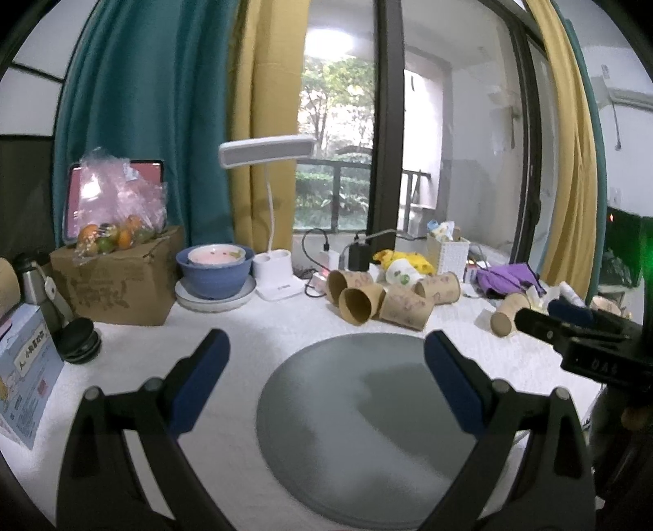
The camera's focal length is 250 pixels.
point (x=181, y=112) compared to point (x=387, y=218), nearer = point (x=181, y=112)
which nearer point (x=247, y=272) vs point (x=445, y=212) = point (x=247, y=272)
depth at the single cup near (x=507, y=314) (centimetres) = 36
